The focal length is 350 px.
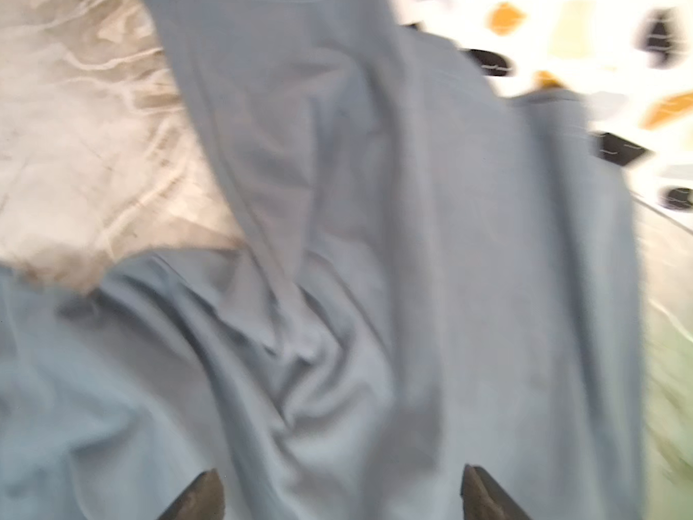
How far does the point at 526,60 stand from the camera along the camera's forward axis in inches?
10.27

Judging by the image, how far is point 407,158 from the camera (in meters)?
0.23

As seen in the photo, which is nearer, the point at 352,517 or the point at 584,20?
the point at 352,517

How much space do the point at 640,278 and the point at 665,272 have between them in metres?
0.04

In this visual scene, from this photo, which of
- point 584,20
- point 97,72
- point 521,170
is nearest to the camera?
point 97,72

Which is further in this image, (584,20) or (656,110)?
(656,110)

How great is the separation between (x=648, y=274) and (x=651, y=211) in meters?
0.06

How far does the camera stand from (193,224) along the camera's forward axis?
0.18 meters

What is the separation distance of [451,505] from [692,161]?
0.33 meters

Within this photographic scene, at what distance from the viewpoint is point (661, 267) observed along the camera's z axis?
0.31 meters

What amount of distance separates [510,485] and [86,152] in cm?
30.8

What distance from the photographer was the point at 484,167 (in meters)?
0.26

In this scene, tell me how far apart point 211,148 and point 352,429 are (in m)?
0.17

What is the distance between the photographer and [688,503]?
27.9cm

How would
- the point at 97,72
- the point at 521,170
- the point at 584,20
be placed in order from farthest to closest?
the point at 521,170, the point at 584,20, the point at 97,72

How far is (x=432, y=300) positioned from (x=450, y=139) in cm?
10.7

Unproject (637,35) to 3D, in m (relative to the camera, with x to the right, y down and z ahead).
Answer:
(0.181, -0.129, 0.230)

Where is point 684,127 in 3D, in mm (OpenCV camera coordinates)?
(261, -94, 279)

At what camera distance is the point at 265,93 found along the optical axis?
20.8 cm

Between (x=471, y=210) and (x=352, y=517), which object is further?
(x=471, y=210)

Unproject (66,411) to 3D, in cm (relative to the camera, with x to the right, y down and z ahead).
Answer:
(-12.6, 6.4, 15.0)

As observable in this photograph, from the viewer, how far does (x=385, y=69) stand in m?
0.24

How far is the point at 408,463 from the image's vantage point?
200mm
